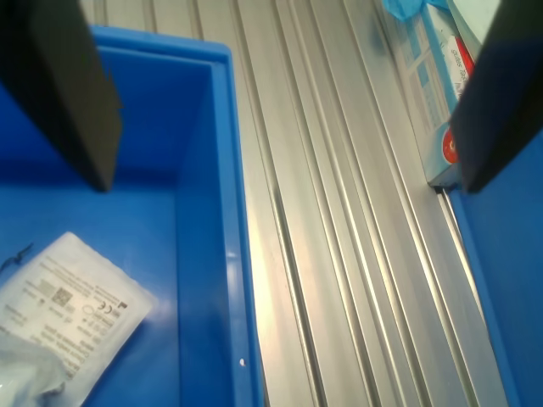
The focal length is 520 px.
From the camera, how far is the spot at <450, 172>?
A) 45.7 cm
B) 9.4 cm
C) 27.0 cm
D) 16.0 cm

A

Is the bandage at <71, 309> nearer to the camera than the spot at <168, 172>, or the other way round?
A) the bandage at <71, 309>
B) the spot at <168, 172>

A

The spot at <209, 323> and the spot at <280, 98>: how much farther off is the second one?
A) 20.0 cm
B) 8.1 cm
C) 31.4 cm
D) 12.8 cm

A

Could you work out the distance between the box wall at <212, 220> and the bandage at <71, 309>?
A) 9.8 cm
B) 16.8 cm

A

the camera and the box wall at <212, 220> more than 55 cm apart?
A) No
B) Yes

A

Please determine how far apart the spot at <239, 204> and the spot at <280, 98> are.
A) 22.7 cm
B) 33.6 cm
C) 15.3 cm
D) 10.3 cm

A

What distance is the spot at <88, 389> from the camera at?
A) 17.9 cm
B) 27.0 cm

B

